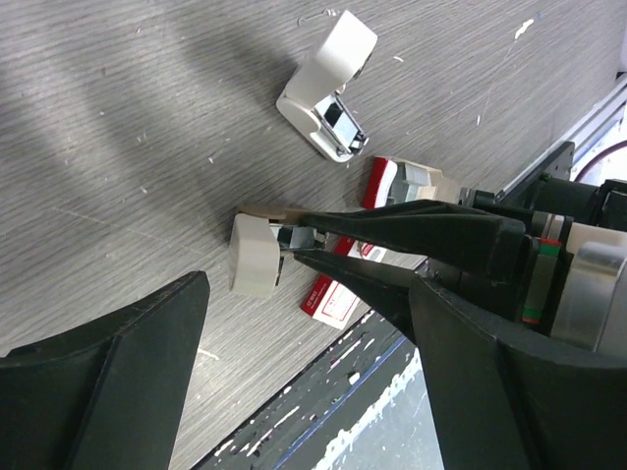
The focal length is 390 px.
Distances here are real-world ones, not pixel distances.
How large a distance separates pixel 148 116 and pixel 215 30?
1.92 inches

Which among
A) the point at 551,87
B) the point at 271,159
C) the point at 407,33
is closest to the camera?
the point at 271,159

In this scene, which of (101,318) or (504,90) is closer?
(101,318)

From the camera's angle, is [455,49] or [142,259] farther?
[455,49]

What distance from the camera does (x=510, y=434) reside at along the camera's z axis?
0.243 ft

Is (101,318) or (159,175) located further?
(159,175)

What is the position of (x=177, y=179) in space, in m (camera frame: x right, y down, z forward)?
(-0.064, -0.026, 0.180)

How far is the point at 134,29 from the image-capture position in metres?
0.150

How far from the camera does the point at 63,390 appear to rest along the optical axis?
0.206 feet

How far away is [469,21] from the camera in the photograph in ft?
0.930

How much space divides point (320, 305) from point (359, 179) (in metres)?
0.088

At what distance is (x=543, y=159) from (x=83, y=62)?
1.574ft

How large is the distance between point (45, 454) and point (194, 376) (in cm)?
16.7

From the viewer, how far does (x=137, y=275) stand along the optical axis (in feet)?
0.597

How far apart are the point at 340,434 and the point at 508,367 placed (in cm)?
30.7

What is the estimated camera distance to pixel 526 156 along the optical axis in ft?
1.390

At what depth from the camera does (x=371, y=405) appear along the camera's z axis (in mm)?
365

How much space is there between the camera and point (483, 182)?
37.6 cm

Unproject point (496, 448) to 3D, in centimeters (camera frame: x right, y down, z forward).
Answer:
(3.9, 4.5, 8.0)

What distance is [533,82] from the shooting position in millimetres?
379

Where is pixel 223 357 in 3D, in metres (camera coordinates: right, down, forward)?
(-0.054, 0.074, 0.232)

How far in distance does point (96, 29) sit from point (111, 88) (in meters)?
0.021

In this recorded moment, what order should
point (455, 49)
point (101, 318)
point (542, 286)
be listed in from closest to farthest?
point (101, 318), point (542, 286), point (455, 49)
